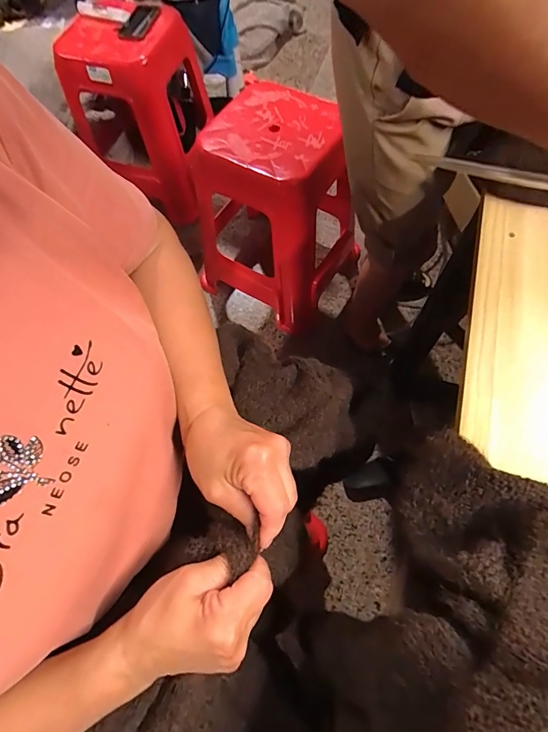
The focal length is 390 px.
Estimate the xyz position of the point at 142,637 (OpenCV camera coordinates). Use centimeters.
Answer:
(-8.2, 16.9, 24.4)

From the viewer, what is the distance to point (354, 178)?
66.9 centimetres

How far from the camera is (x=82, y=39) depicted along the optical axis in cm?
107.1

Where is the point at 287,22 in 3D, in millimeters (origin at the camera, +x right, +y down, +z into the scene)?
(62, -1574, 1803)

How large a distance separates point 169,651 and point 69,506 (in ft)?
0.362

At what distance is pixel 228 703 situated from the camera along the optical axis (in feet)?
1.242

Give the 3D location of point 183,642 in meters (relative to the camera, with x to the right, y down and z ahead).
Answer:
(-0.056, 0.170, 0.241)

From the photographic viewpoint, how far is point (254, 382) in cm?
40.1

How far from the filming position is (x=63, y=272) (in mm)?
227

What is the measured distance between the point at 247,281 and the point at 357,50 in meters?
0.710

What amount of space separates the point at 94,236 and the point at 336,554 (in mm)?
947

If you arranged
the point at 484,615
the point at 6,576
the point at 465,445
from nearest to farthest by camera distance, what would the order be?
the point at 6,576, the point at 484,615, the point at 465,445

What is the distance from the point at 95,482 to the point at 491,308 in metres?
0.419

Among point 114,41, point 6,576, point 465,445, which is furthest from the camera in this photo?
point 114,41

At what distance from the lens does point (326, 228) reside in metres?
1.398

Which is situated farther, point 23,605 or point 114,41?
point 114,41

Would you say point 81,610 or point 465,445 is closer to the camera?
point 81,610

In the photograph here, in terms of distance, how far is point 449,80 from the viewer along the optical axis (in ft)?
0.833

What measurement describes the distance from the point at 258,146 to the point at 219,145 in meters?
0.092

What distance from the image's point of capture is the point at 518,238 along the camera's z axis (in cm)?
48.3

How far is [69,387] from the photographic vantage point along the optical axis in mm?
226

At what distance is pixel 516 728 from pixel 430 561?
103 millimetres
